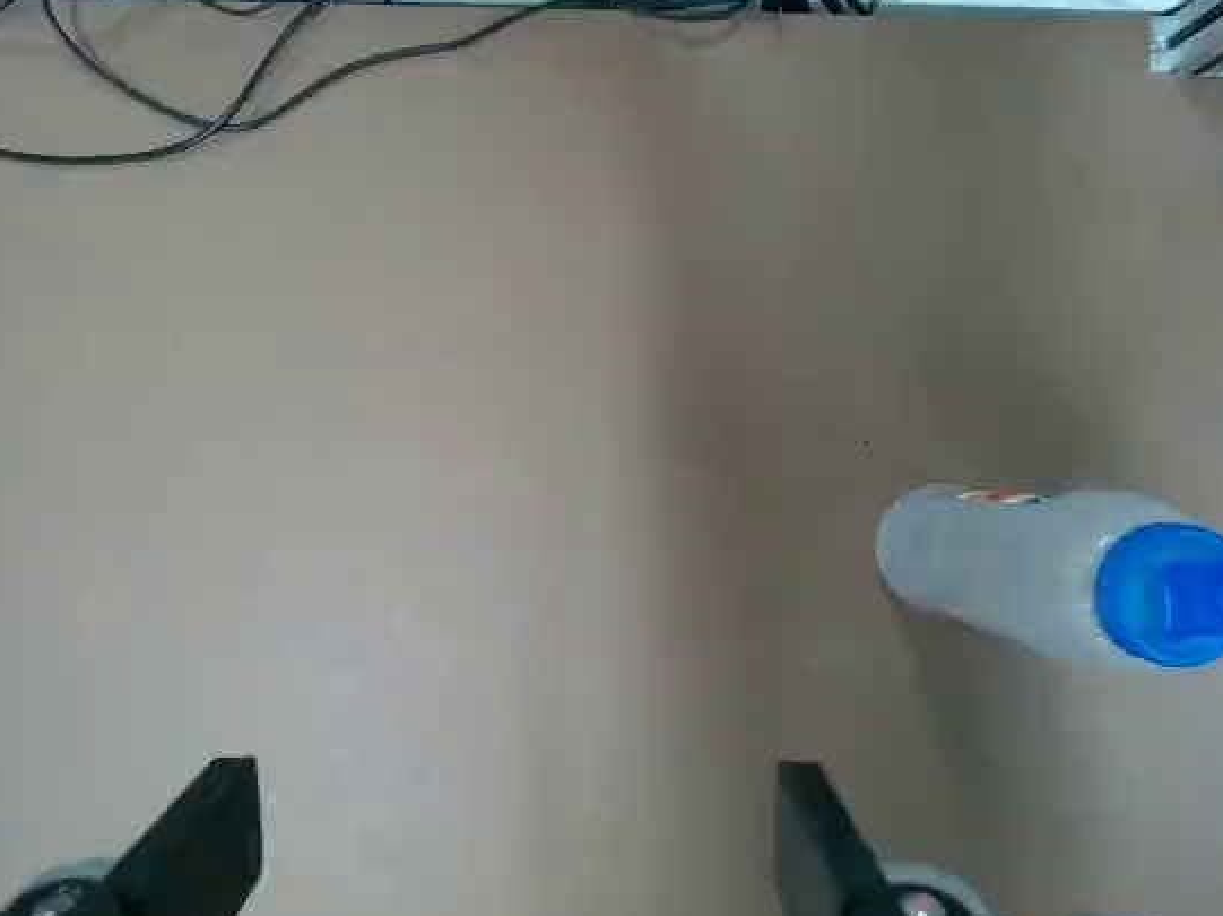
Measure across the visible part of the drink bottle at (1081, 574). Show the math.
Physical size ≈ 8.7 cm
Edge pixels: (1078, 663), (1085, 491)
Size in the image = sqrt((1085 - 1078)^2 + (663 - 491)^2) = 172 px
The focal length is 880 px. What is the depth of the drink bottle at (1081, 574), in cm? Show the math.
Depth = focal length * physical size / size in the image = 880 * 8.7 / 172 = 44.5 cm
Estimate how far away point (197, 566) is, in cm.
60.2
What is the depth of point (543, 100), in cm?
60.4
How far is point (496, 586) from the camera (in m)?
0.607
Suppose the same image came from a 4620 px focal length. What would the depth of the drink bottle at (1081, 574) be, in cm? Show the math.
Depth = focal length * physical size / size in the image = 4620 * 8.7 / 172 = 233.7 cm
